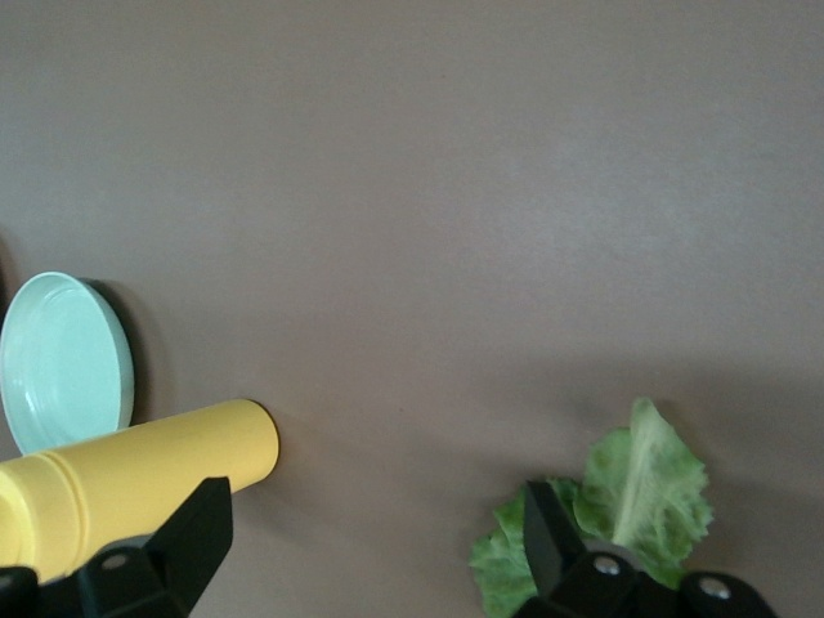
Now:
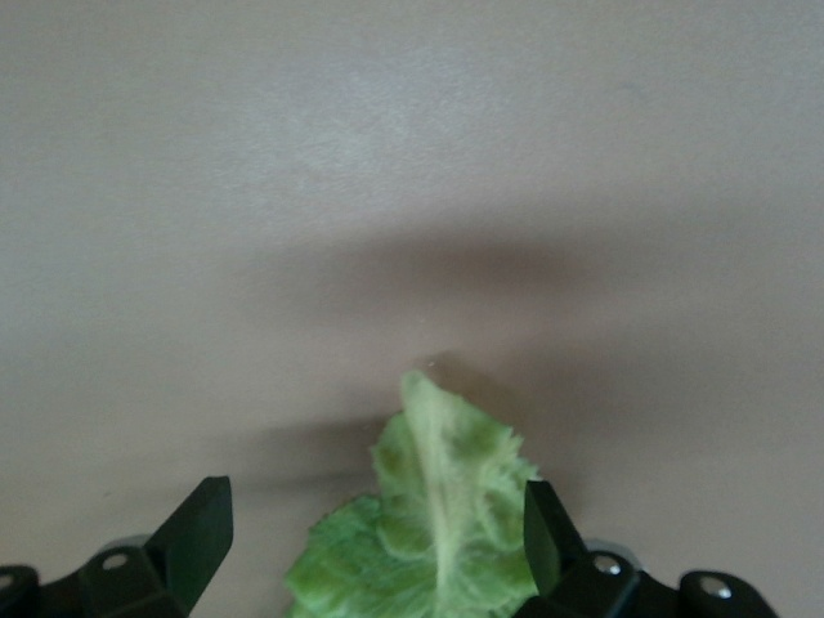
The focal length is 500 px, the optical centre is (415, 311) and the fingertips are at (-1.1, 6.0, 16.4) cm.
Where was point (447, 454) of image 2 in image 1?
[650, 463]
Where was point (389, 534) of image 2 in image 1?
[580, 512]
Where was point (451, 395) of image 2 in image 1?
[667, 424]
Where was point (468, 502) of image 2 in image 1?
[651, 507]
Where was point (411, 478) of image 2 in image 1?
[613, 474]
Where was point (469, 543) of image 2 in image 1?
[639, 540]
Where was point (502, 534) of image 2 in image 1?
[668, 545]
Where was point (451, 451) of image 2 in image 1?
[653, 462]
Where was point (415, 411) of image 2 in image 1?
[639, 424]
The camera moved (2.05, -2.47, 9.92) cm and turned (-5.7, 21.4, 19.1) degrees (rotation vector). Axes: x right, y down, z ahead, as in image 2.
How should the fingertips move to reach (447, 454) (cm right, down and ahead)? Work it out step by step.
In image 1: (650, 463)
Lens distortion: small
Corrected for the turn = (650, 463) rotated by (5.7, -21.4, -19.1) degrees = (472, 352)
Shift in y = 352 - 454 = -102 px
Pixels from centre = 352 - 311 = 41 px
Depth = (focal length * move down - pixels from centre * move ahead) / shift = (500 * (-2.47) - 41 * 9.92) / (-102) = (-1235 - 406.72) / (-102) = -1641.72 / (-102) = 16.1 cm
Right of the camera = (x - centre x) * depth / focal length = (447 - 415) * 16.1 / 500 = 1.0 cm
Down from the camera = (y - centre y) * depth / focal length = (454 - 311) * 16.1 / 500 = 4.6 cm
From the fingertips = (right, down, depth) - fingertips = (1.0, 4.6, 16.1) - (-1.1, 6.0, 16.4) = (2.1, -1.4, -0.3) cm
Between the fingers? maybe
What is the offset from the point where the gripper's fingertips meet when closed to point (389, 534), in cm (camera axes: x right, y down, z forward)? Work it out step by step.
In image 1: (580, 512)
Lens distortion: small
Corrected for the turn = (580, 512) rotated by (5.7, -21.4, -19.1) degrees = (432, 417)
Shift in y = 417 - 534 = -117 px
Pixels from centre = 417 - 311 = 106 px
Depth = (focal length * move down - pixels from centre * move ahead) / shift = (500 * (-2.47) - 106 * 9.92) / (-117) = (-1235 - 1051.52) / (-117) = -2286.52 / (-117) = 19.5 cm
Right of the camera = (x - centre x) * depth / focal length = (389 - 415) * 19.5 / 500 = -1.0 cm
Down from the camera = (y - centre y) * depth / focal length = (534 - 311) * 19.5 / 500 = 8.7 cm
From the fingertips = (right, down, depth) - fingertips = (-1.0, 8.7, 19.5) - (-1.1, 6.0, 16.4) = (0.1, 2.7, 3.1) cm
Between the fingers? no
